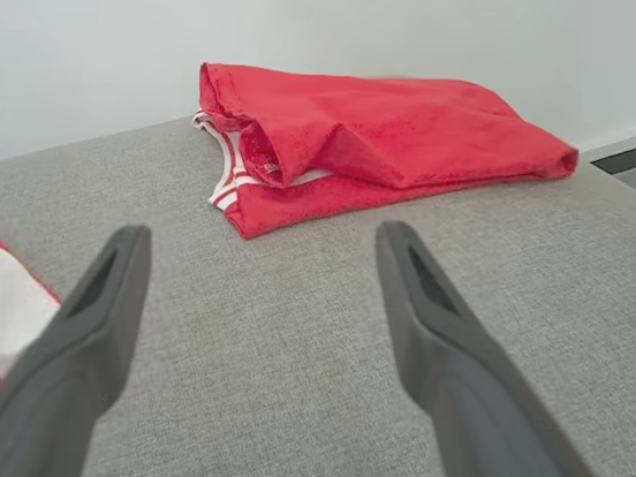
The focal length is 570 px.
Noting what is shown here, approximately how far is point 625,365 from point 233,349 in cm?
15.8

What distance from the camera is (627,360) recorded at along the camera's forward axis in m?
0.232

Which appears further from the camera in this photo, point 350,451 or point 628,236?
point 628,236

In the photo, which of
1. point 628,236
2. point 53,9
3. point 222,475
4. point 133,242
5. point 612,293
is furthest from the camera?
point 53,9

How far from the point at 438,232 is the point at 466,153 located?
6.2 cm

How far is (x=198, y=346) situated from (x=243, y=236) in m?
0.076

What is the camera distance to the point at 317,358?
236 mm

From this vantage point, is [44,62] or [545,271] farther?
[44,62]

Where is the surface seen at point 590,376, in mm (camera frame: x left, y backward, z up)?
(-105, -226, -53)

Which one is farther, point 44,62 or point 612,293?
point 44,62

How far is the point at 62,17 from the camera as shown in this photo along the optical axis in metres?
0.563

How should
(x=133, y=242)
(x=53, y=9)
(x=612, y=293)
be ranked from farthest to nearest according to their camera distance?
(x=53, y=9)
(x=612, y=293)
(x=133, y=242)

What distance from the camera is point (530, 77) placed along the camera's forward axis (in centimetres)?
80.6

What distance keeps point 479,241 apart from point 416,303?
215mm

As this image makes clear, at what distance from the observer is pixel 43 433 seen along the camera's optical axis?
66 mm

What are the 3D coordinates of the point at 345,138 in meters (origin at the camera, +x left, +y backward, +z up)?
(-0.014, -0.305, 0.055)

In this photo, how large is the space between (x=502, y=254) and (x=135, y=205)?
0.209 m

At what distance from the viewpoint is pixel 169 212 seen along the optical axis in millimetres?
325

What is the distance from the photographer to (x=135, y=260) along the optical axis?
0.098 meters

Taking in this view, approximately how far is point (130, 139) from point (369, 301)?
0.894ft

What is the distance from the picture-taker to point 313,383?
0.745 feet

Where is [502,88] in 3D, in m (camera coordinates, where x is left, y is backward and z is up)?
(-0.256, -0.799, 0.212)

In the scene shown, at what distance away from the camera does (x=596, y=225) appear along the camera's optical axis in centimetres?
30.5
